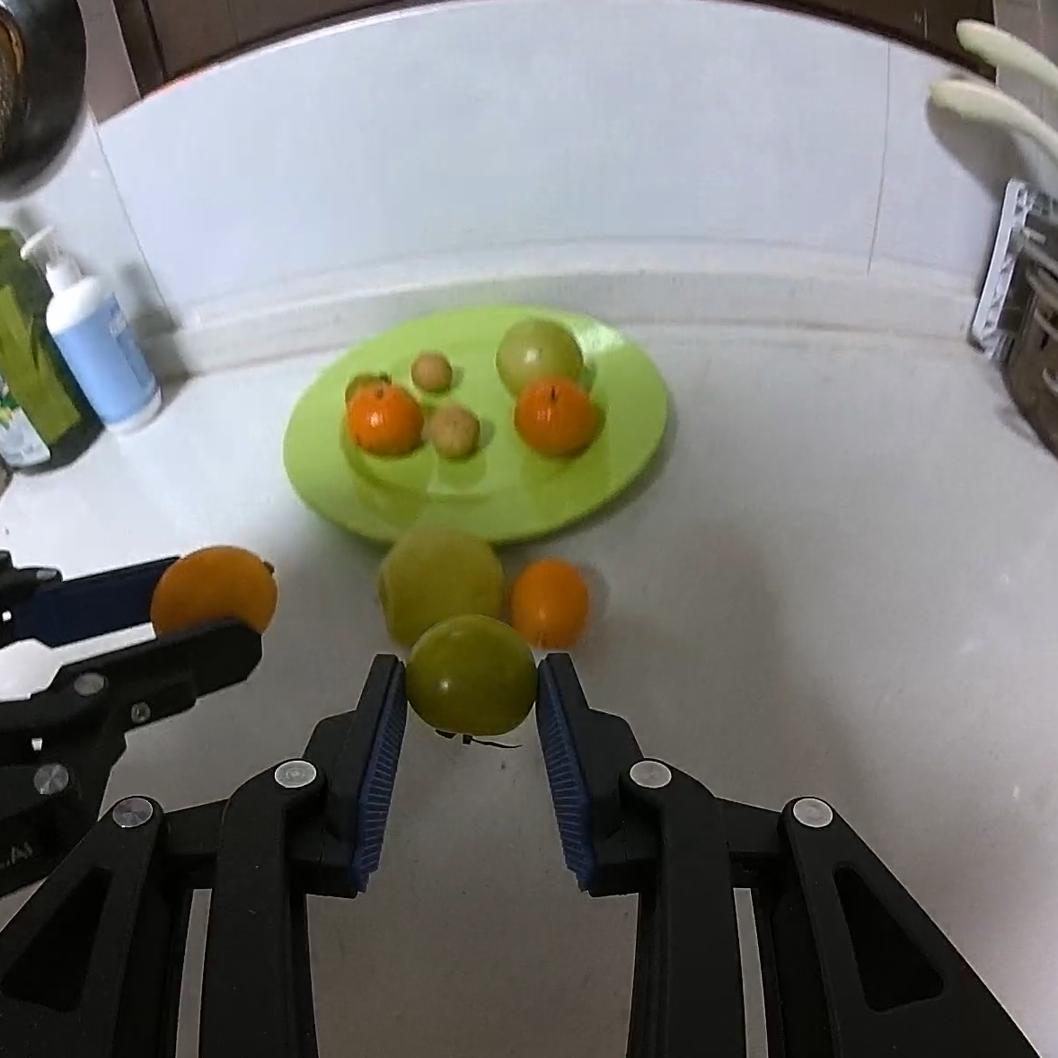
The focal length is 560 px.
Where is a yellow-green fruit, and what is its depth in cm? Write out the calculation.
Position in the image: (440, 574)
Edge pixels: (379, 599), (496, 557)
Apparent size = sqrt((496 - 379)**2 + (599 - 557)**2) = 124 px
Actual size ~ 4.7 cm
Distance = focal length * actual size / apparent size = 560 * 4.7 / 124 = 21.2 cm
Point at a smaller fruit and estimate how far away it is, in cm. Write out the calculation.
Position in the image: (554, 416)
Edge pixels: (533, 382), (577, 452)
Apparent size = sqrt((577 - 533)**2 + (452 - 382)**2) = 83 px
Actual size ~ 4.1 cm
Distance = focal length * actual size / apparent size = 560 * 4.1 / 83 = 27.7 cm
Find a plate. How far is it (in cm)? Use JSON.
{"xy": [509, 492], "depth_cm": 26.8}
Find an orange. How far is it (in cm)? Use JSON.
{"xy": [205, 586], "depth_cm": 12.9}
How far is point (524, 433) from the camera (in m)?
0.274
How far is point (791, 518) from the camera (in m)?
0.241
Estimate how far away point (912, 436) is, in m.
0.264
